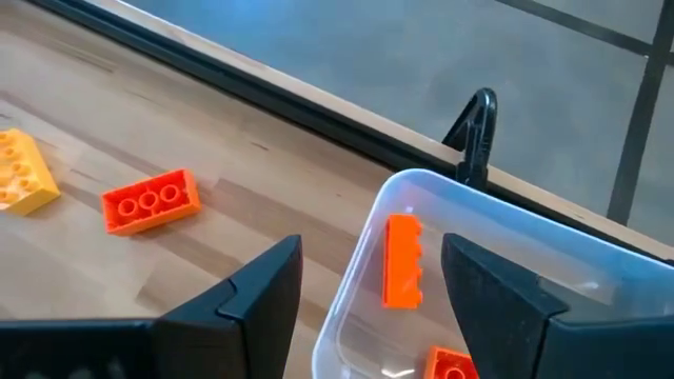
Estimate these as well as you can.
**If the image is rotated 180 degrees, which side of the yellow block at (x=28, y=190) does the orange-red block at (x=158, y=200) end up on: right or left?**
Left.

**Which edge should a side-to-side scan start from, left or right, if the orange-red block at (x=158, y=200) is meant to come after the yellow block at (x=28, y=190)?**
Left.

